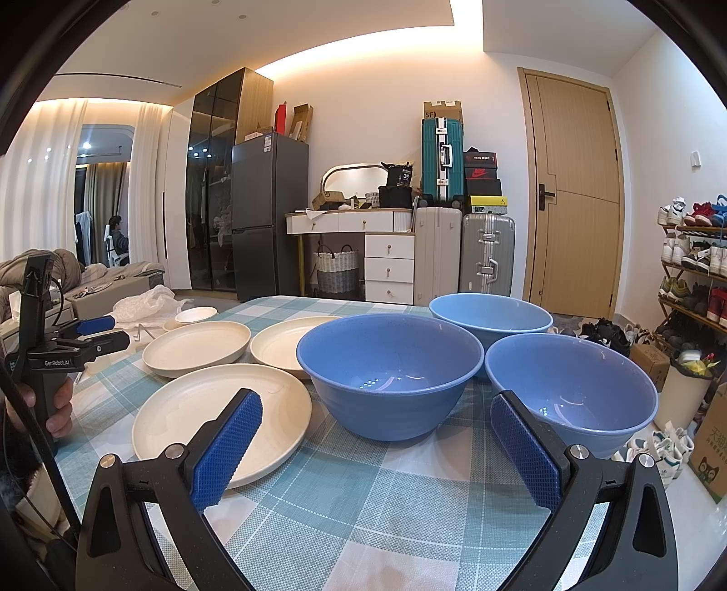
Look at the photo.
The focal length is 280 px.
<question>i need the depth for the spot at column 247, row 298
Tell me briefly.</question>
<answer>2.74 m or so.</answer>
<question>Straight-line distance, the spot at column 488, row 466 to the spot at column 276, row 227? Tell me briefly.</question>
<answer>~2.66 m</answer>
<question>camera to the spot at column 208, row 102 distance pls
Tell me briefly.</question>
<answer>Roughly 2.51 m from the viewpoint.</answer>
